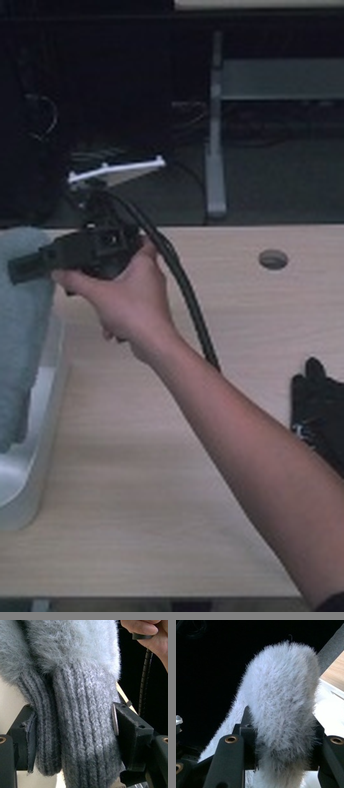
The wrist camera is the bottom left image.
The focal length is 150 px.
The camera sees the cuff at pixel 71,725 at a depth of 7.6 centimetres.
From the viewpoint, pixel 167,651 is farther than pixel 62,744 by approximately 12.8 centimetres.
distance from pixel 167,651 to the cuff at pixel 71,725 is roughly 19.0 centimetres
Along the camera's viewing axis, pixel 50,704 is 8.2 centimetres out.
